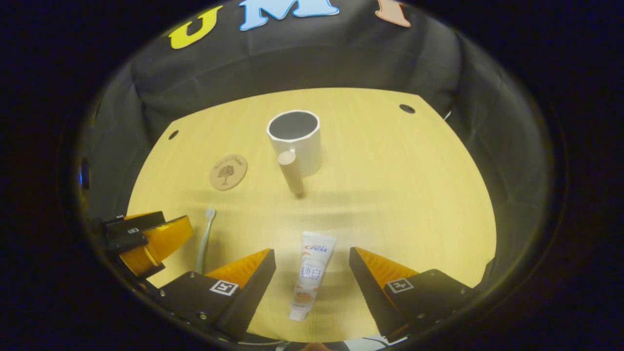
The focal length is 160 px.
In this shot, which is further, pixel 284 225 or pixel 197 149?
pixel 197 149

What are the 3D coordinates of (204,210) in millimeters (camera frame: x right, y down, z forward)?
(-215, 70, 252)

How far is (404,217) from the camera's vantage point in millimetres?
221

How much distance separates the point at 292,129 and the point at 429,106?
1.789 feet

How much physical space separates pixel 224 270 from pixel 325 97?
53.4cm

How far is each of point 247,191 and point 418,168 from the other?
1.122ft

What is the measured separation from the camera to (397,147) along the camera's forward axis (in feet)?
0.995

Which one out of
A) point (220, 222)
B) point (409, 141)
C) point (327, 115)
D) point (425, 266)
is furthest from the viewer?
point (327, 115)

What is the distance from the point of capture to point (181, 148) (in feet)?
1.230

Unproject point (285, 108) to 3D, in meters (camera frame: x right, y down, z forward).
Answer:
(-0.081, -0.239, 0.417)

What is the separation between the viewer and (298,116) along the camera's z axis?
24.9 centimetres

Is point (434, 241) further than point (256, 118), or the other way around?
point (256, 118)

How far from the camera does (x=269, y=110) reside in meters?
0.418

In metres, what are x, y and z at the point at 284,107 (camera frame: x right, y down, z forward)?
(-0.085, -0.242, 0.419)

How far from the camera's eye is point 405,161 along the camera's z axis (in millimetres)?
281

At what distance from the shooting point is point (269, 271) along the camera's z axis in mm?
123

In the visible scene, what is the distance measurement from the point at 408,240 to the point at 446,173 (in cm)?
20.1

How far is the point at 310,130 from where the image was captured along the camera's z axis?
0.847 ft

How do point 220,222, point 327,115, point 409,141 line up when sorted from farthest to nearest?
point 327,115, point 409,141, point 220,222

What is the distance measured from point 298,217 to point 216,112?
55.3 cm

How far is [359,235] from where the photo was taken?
8.45 inches

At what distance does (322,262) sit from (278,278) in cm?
8.1
